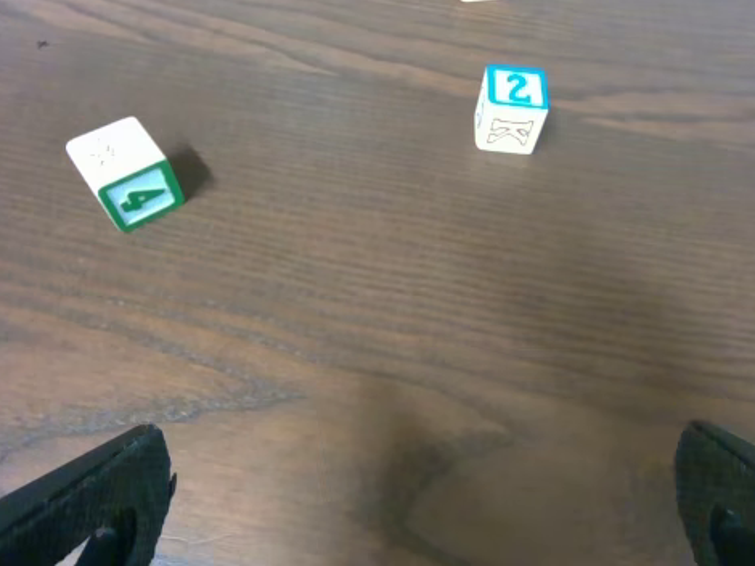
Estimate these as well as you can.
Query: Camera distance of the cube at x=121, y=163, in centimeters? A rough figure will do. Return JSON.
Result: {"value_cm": 21}
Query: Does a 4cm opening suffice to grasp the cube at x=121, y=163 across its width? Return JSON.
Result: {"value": true}
